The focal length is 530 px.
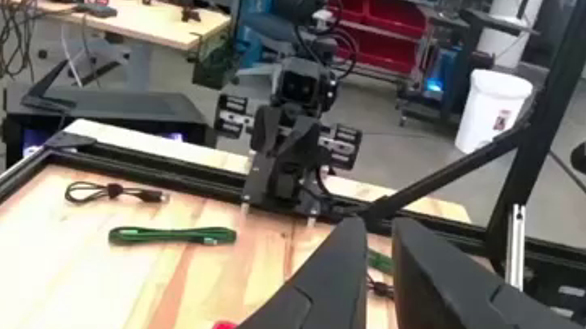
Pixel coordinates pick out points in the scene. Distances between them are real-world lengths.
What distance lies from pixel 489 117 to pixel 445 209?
2.745 meters

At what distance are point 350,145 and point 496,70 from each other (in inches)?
136.61

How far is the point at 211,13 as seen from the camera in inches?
94.20

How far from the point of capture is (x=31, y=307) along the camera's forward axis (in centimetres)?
57.1

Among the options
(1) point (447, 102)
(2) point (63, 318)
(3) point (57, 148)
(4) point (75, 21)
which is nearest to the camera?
(2) point (63, 318)

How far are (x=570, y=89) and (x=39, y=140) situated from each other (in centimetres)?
123.3

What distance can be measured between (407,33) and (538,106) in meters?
3.505

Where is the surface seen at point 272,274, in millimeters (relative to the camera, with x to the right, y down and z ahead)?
(-25, 145, 703)

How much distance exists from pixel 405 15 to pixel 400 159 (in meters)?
1.364

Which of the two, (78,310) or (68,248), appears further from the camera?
(68,248)

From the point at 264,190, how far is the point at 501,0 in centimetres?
340.5

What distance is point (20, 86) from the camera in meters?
1.519

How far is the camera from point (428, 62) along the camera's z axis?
13.135 feet

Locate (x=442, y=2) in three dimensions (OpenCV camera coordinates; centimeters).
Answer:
(112.7, -121.3, 381.8)

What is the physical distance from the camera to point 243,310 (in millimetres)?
630

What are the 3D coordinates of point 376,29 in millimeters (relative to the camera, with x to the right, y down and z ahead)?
(666, -1060, 4074)

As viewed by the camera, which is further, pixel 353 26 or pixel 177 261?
pixel 353 26

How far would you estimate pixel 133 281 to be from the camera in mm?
640

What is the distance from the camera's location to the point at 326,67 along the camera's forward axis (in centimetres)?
67.4

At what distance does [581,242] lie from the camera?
279.7cm

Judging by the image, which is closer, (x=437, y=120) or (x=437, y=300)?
(x=437, y=300)

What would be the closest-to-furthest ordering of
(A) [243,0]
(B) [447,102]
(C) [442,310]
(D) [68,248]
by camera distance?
(C) [442,310], (D) [68,248], (A) [243,0], (B) [447,102]

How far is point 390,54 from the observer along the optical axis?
4.196 metres
